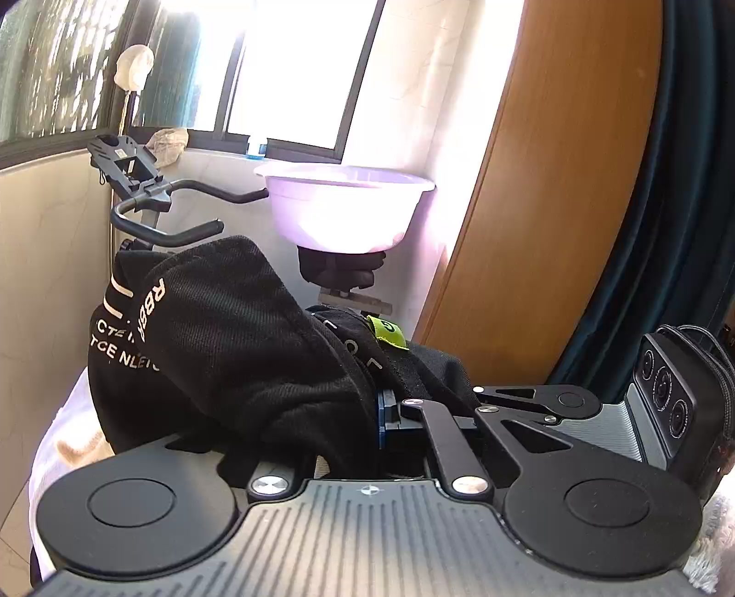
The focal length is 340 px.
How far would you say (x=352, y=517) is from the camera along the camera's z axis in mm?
54

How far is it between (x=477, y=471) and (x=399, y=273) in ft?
2.840

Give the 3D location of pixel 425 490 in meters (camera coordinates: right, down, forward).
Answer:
(0.011, 0.037, 0.061)

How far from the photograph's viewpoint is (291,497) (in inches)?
2.38

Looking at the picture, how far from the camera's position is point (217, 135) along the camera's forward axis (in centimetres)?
103.7

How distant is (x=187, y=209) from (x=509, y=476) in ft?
4.108

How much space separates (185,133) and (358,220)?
2.729 ft

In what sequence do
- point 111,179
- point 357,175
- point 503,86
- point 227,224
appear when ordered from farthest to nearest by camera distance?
point 227,224, point 357,175, point 111,179, point 503,86

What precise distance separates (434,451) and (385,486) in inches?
0.70

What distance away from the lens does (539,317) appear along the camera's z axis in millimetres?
582

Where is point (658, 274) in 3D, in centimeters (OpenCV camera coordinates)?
(51.8, -5.9, 45.8)

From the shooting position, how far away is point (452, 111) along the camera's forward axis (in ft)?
2.428

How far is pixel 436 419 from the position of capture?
0.296 ft

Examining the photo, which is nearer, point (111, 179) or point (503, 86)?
point (503, 86)

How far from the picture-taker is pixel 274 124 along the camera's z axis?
1.055 m

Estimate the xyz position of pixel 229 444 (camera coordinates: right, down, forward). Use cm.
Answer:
(-3.6, 3.5, 7.6)

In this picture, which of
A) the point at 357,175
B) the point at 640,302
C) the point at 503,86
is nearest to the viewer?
the point at 503,86

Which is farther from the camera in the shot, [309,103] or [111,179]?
[309,103]

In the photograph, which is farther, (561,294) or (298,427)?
(561,294)

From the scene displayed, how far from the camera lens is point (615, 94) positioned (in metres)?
0.380

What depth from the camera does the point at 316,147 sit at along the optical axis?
1.069 metres

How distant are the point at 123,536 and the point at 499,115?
1.818ft

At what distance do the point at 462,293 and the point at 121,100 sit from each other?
1380 mm
